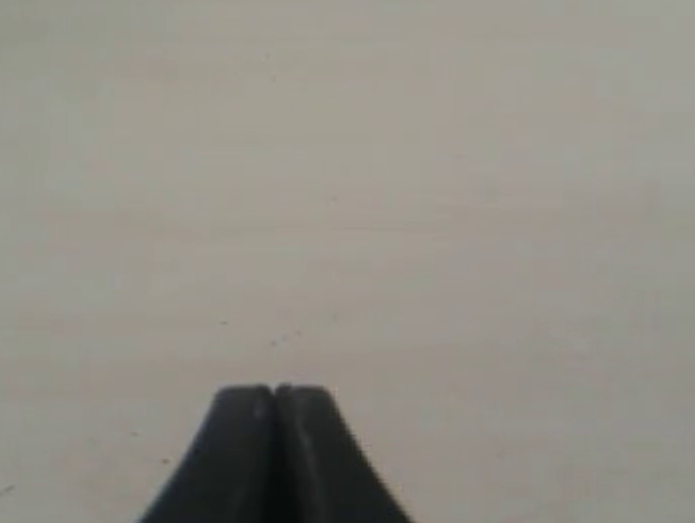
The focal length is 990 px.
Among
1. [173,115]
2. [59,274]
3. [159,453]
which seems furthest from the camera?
[173,115]

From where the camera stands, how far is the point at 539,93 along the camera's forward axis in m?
0.526

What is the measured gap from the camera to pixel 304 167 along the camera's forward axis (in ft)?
1.544

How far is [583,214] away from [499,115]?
0.088 meters

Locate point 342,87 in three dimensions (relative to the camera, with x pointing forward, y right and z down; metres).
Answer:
(0.530, -0.003, -0.094)

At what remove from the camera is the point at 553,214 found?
44.3 centimetres

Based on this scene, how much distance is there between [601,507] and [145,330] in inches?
6.90

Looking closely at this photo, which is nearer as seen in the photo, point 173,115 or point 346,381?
point 346,381

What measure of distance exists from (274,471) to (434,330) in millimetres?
291

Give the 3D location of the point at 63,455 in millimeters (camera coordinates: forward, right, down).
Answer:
(335, -97, 66)

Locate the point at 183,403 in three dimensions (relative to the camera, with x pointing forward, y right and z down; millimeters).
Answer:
(354, -59, 51)

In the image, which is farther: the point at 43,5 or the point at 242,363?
the point at 43,5

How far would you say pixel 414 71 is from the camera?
1.785 feet

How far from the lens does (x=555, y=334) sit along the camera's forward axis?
383 millimetres

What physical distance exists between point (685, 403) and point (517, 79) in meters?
0.233

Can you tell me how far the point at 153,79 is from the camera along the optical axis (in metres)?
0.539

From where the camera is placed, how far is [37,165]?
1.547ft

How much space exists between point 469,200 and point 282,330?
118mm

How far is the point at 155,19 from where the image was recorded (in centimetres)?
59.7

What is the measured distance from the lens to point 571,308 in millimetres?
395

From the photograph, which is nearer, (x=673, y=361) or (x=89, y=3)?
(x=673, y=361)

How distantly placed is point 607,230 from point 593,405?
0.337 feet

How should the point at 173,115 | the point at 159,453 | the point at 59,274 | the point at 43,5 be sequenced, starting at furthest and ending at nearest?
the point at 43,5
the point at 173,115
the point at 59,274
the point at 159,453
